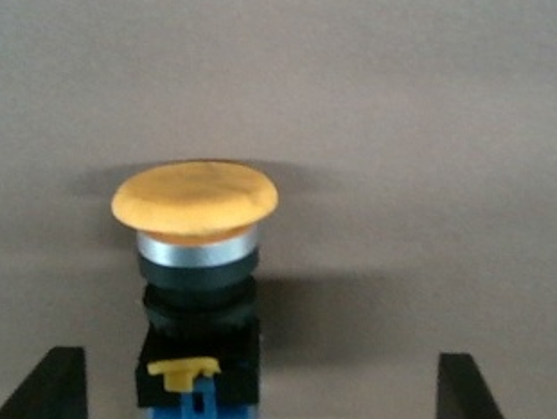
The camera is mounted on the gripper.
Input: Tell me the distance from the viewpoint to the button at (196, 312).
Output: 6.6 inches
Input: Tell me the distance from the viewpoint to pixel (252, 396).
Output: 6.7 inches
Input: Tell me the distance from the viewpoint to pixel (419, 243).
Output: 7.5 inches
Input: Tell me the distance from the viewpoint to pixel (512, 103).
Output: 6.9 inches
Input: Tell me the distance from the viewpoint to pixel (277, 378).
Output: 8.1 inches
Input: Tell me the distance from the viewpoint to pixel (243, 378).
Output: 6.6 inches
